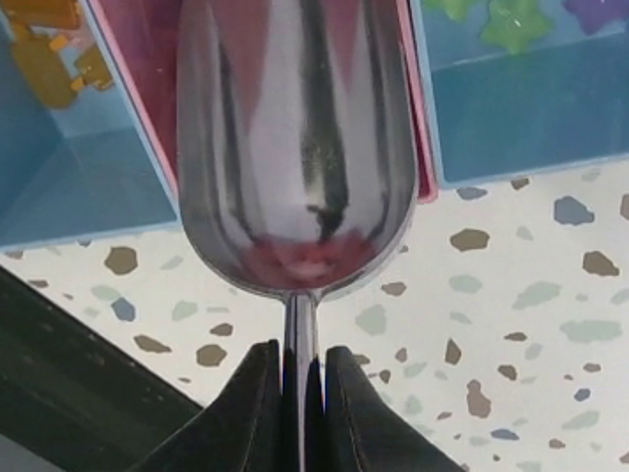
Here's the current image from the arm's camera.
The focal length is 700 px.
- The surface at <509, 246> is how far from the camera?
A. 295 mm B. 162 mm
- A
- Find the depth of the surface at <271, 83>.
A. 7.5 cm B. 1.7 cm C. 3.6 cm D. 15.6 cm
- D
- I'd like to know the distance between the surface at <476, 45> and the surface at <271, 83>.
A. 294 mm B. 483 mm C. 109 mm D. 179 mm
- C
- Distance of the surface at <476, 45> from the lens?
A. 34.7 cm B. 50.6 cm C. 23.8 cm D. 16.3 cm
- C
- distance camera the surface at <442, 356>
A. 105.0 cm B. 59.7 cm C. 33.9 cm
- C
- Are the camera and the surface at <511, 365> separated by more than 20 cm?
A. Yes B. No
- A
